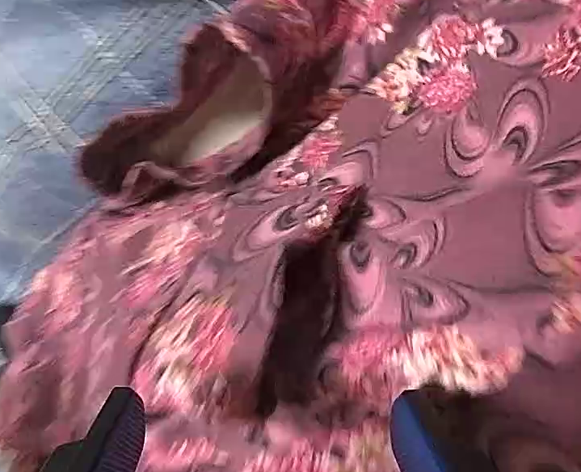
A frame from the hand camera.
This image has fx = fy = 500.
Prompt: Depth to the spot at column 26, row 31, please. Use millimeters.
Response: About 268 millimeters.

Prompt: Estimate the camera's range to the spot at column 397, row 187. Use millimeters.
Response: Depth: 173 millimeters.

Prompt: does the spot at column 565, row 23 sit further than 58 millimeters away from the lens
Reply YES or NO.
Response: YES

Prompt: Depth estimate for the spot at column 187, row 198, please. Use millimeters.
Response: 275 millimeters, roughly.

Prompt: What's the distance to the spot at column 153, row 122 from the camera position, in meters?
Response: Roughly 0.257 meters.

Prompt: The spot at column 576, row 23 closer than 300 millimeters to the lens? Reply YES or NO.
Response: YES

